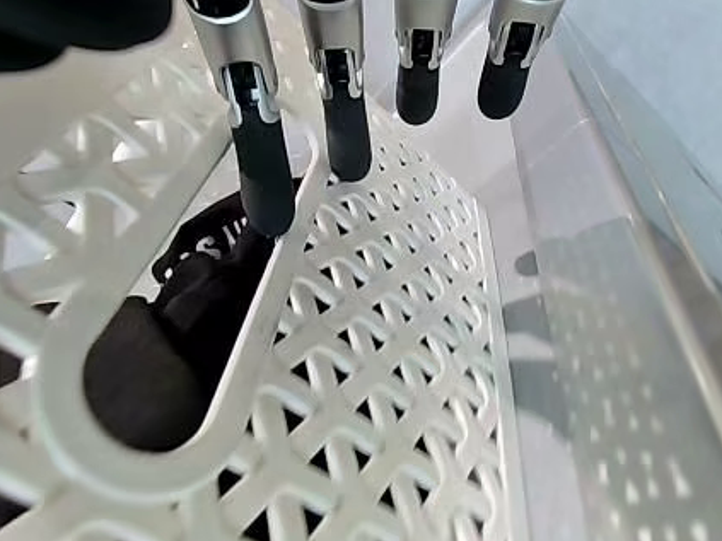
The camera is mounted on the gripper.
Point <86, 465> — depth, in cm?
8.2 cm
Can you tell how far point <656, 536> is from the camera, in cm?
11.4 cm
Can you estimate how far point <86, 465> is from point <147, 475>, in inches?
0.3 in
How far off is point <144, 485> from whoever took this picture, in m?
0.083 m
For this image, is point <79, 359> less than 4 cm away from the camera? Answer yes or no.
no
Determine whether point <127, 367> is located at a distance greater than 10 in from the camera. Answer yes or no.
no
